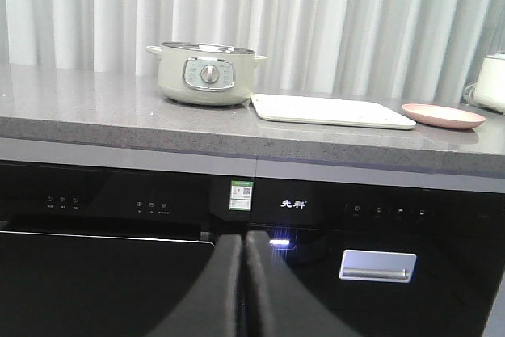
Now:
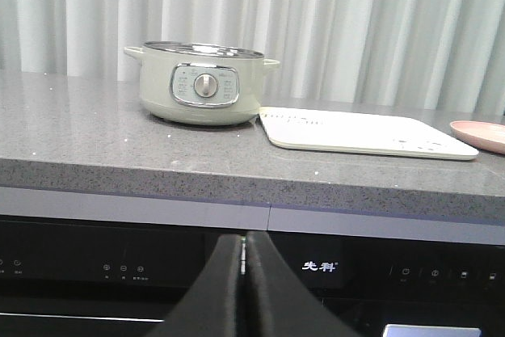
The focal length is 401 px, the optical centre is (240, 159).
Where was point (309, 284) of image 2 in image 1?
[286, 217]
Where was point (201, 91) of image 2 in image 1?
[206, 78]
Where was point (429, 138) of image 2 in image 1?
[383, 115]
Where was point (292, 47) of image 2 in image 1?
[281, 47]
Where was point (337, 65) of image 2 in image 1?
[318, 61]
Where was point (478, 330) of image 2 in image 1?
[414, 255]
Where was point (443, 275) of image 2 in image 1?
[385, 211]
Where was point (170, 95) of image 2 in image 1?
[183, 82]
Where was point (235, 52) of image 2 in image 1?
[232, 50]
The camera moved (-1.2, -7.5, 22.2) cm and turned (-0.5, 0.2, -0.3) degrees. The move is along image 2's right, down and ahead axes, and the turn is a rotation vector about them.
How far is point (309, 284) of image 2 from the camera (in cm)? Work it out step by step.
Same point in image 1: (286, 217)
Lens distortion: small
With the camera's turn undone = (286, 217) rotated by (0.5, -0.2, 0.3) degrees = (284, 214)
Shift in y = 214 - 284 = -70 px
Pixels from centre = 214 - 159 = 55 px
Depth = (focal length * move down - pixels from centre * move ahead) / shift = (401 * (-7.5) - 55 * 22.2) / (-70) = (-3007.5 - 1221) / (-70) = -4228.5 / (-70) = 60.4 cm
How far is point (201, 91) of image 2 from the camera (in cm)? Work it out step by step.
Same point in image 1: (206, 78)
Lens distortion: small
With the camera's turn undone = (206, 78) rotated by (0.5, -0.2, 0.3) degrees = (205, 74)
Shift in y = 74 - 91 = -17 px
Pixels from centre = 74 - 159 = -85 px
Depth = (focal length * move down - pixels from centre * move ahead) / shift = (401 * (-7.5) - (-85) * 22.2) / (-17) = (-3007.5 - (-1887)) / (-17) = -1120.5 / (-17) = 65.9 cm
